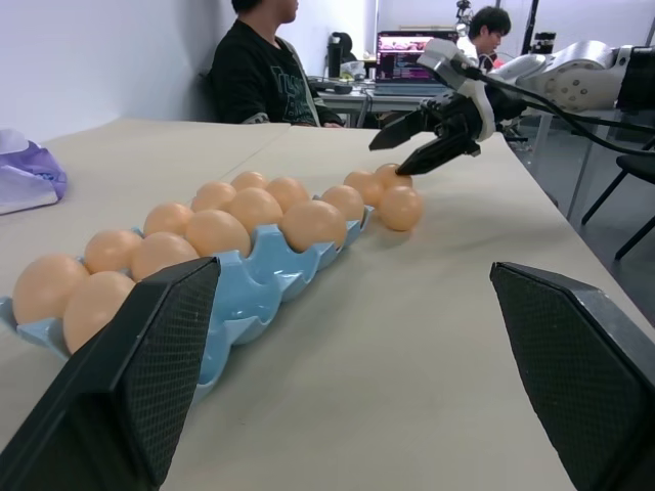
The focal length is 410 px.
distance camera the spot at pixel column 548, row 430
about 7.9 cm
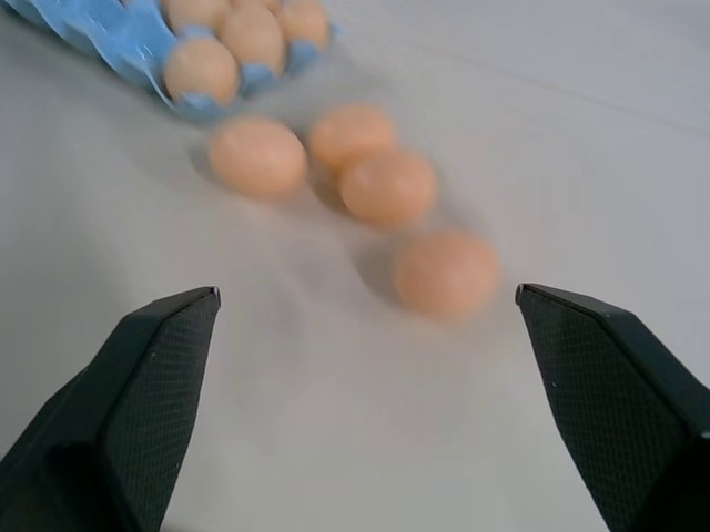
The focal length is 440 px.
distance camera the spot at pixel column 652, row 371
about 6.3 cm
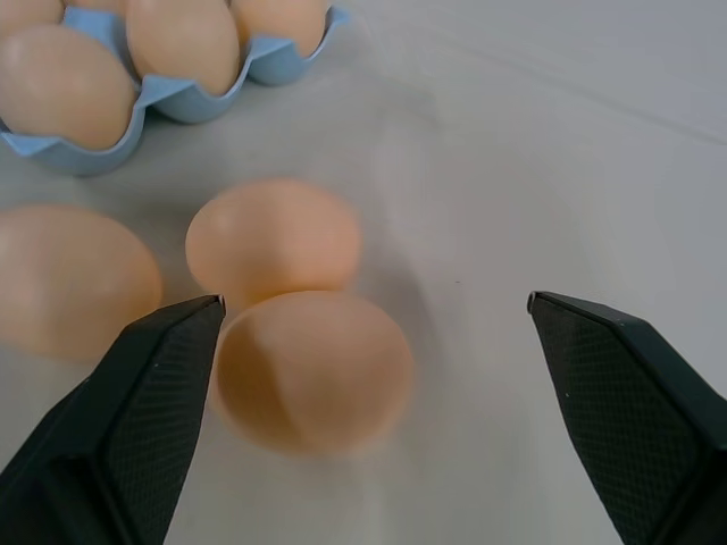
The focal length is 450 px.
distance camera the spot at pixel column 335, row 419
about 10.3 cm
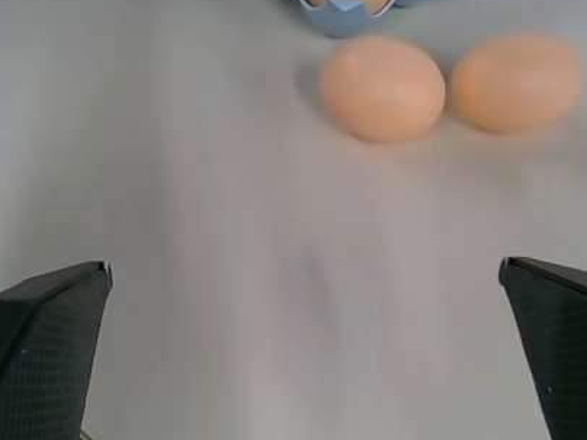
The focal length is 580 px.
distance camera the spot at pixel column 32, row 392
about 6.8 cm
